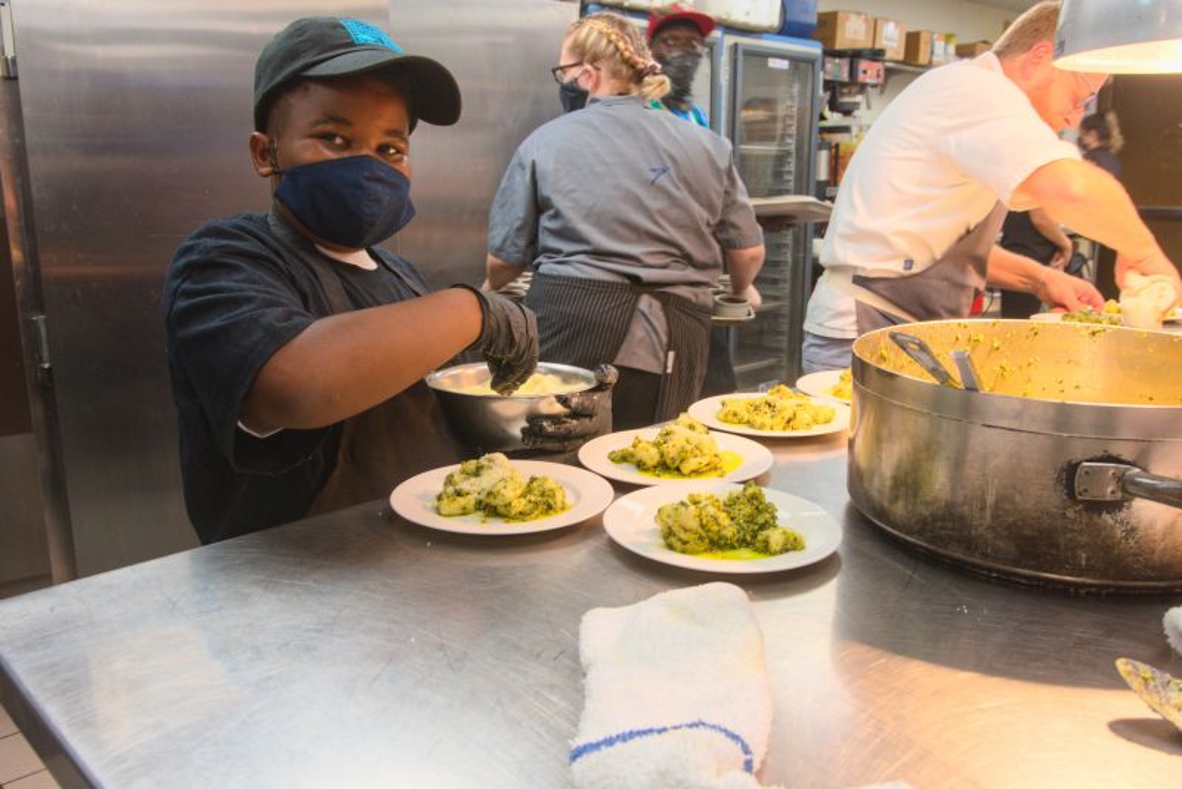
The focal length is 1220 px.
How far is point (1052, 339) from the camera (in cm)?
150.3
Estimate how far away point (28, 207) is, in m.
2.363
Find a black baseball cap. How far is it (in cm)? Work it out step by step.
Pixel: (347, 59)
Edge pixels: (260, 52), (458, 86)
Apparent span = sqrt((458 - 260)**2 + (86 - 52)**2) = 201 px
Actual span ~ 26.1 cm
Depth = focal length * actual span / apparent span = 1220 * 26.1 / 201 = 158.4 cm
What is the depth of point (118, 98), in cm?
244.0
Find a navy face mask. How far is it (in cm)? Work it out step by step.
Pixel: (347, 200)
Edge pixels: (277, 189), (414, 210)
Apparent span = sqrt((414 - 277)**2 + (210 - 189)**2) = 139 px
Actual span ~ 18.3 cm
Depth = focal length * actual span / apparent span = 1220 * 18.3 / 139 = 160.6 cm
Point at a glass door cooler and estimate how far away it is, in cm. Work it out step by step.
Pixel: (773, 170)
Edge pixels: (770, 37), (776, 383)
Apparent span = sqrt((776 - 770)**2 + (383 - 37)**2) = 346 px
Actual span ~ 133.3 cm
Depth = focal length * actual span / apparent span = 1220 * 133.3 / 346 = 470.0 cm
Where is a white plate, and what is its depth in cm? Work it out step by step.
Pixel: (650, 544)
Edge pixels: (603, 520), (839, 538)
Apparent span = sqrt((839 - 603)**2 + (538 - 520)**2) = 237 px
Actual span ~ 25.8 cm
Depth = focal length * actual span / apparent span = 1220 * 25.8 / 237 = 132.8 cm
